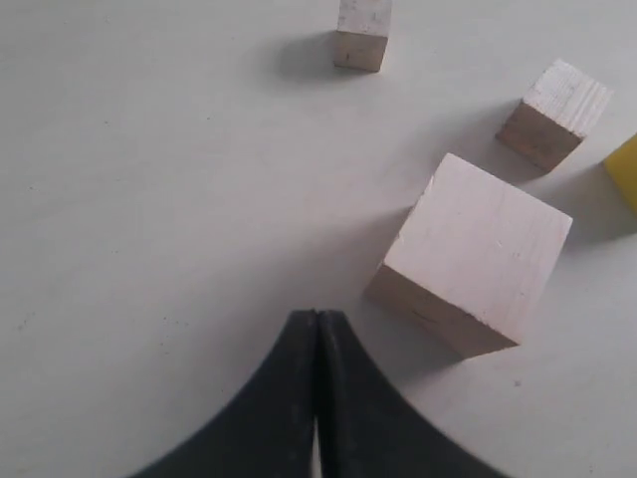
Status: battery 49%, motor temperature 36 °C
Estimate, in the real 3D scene, the distance from the yellow cube seen at (625,170) to the grained wood cube seen at (552,113). In millimetres, please.
Answer:
76
how far away is the largest pale wood cube seen at (470,253) from the smallest pale cube seen at (362,32)
In millimetres, please.
Answer:
194
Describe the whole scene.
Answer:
Three pale wooden blocks, one clearly bigger than the others, sit on a plain light grey surface. Part of a yellow object shows at the right edge. Dark gripper fingers reach in from the bottom of the photo.
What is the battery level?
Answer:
The battery level is 49%.
I want to know how far point (270,412) is from point (393,164). In millimetres, please.
Answer:
310
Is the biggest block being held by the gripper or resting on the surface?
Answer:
It is resting on the surface.
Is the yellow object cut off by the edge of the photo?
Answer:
Yes, it is.
